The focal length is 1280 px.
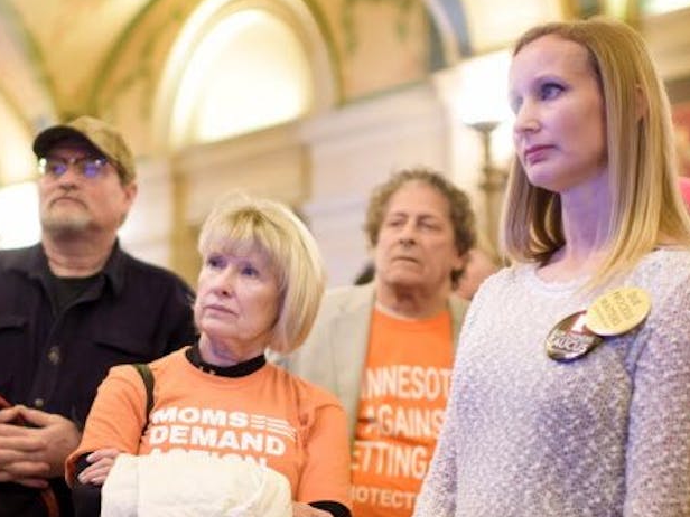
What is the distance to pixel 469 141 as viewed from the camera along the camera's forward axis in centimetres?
847

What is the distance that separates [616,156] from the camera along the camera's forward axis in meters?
1.71

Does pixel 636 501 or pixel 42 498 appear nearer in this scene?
pixel 636 501

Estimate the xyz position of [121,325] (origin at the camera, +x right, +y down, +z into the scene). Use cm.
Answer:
(-47, 14, 267)

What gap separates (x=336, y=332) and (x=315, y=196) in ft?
23.3

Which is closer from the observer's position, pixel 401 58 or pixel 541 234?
pixel 541 234

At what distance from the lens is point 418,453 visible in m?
2.93

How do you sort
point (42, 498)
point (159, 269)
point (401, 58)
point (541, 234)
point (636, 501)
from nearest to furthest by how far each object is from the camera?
1. point (636, 501)
2. point (541, 234)
3. point (42, 498)
4. point (159, 269)
5. point (401, 58)

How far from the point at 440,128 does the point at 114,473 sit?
7.27 m

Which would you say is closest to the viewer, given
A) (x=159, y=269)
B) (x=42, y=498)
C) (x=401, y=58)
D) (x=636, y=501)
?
(x=636, y=501)

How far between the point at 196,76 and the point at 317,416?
9.64 metres

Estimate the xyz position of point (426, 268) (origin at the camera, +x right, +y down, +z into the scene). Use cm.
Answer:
(20, 2, 315)

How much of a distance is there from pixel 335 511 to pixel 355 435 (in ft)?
2.77

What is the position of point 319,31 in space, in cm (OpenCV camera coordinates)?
(-21, -178, 1033)

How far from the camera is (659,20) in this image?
7.66m

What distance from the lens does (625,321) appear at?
1.58 m

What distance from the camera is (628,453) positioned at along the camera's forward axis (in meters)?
1.57

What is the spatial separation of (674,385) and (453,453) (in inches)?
14.7

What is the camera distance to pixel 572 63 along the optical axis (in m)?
1.72

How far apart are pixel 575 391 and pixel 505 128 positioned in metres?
6.53

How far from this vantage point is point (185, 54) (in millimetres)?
11596

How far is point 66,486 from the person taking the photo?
8.29 feet
